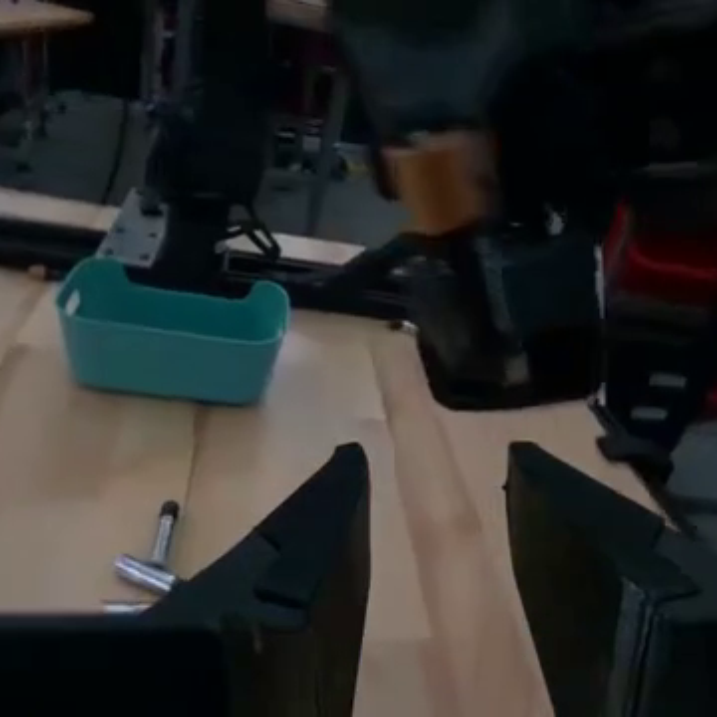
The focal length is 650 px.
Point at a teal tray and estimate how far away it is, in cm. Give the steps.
Position in the image: (160, 341)
Endpoints: (59, 318), (278, 349)
Span in the image = √((278 − 59)² + (349 − 318)²) = 221 px
True span ≈ 14.0 cm
Depth = focal length × true span ÷ span in the image = 650 × 14.0 ÷ 221 = 41.2 cm
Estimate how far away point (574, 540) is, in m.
0.07
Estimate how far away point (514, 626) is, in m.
0.35
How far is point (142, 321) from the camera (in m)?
0.51
